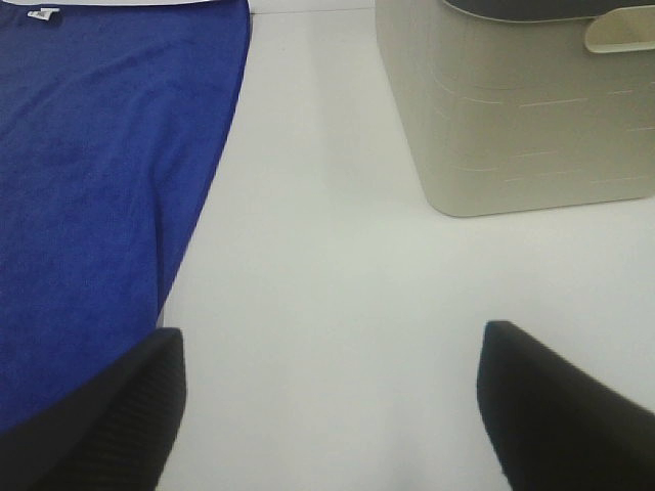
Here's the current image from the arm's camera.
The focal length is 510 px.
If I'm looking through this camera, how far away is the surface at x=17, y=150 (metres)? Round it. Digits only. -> 0.51
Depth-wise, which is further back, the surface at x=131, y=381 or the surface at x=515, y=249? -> surface at x=515, y=249
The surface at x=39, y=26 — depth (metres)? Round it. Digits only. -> 0.66
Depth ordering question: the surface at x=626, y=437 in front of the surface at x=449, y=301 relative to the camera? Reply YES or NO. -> YES.
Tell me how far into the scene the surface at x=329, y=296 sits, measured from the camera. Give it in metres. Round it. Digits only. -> 0.40
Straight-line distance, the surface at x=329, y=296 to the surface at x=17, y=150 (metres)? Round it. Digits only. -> 0.35
